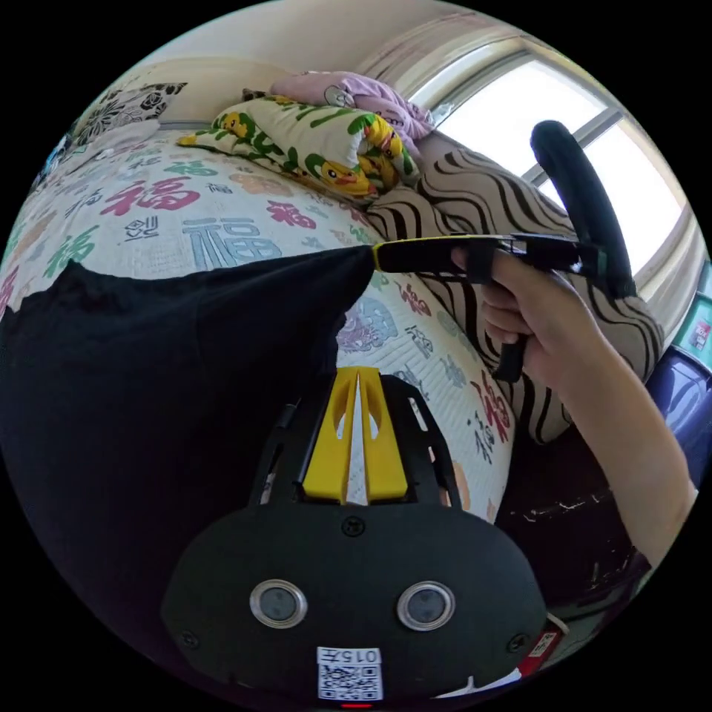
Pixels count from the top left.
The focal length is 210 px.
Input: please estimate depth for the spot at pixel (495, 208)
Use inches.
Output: Approx. 19 inches.
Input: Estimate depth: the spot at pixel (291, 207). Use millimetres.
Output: Approx. 447 millimetres.
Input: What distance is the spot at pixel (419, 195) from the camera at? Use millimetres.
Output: Approx. 625 millimetres.
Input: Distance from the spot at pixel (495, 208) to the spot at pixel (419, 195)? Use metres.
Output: Approx. 0.29 metres.
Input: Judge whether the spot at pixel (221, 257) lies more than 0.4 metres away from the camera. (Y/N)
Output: N.
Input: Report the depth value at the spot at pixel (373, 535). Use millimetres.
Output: Approx. 44 millimetres.
